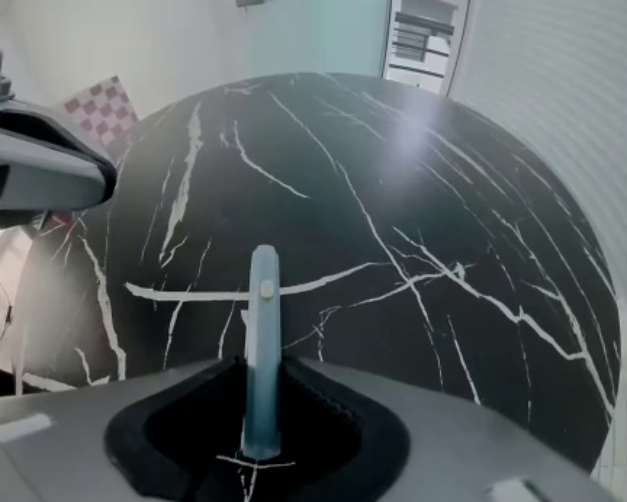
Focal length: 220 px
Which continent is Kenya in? Kenya is in Africa.
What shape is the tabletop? Round, with a curved edge.
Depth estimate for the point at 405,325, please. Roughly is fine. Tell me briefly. Measured from the camera, the point at 405,325 is 0.13 metres away.
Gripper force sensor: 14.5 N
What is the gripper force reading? The gripper force reading is 14.5 N.
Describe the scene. A black table with white veins fills most of the view, and a slim light-blue object with a small pale knob points away from the gripper. Part of another grey and black device is at the left, near a pink and white checkered item. Pale walls and a window are in the background.
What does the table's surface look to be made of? Marble
